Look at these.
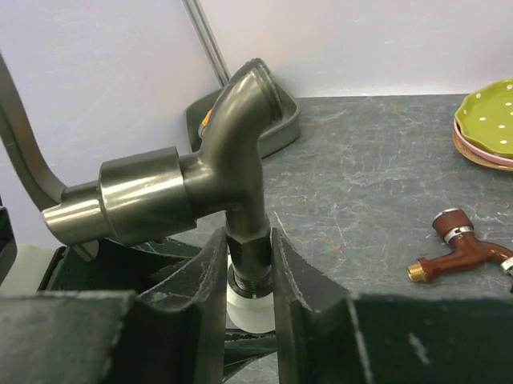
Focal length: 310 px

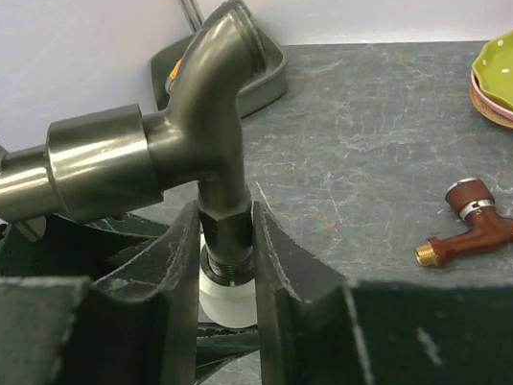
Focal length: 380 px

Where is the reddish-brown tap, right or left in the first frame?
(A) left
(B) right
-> B
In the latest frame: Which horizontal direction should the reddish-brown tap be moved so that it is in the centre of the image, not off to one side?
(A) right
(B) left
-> B
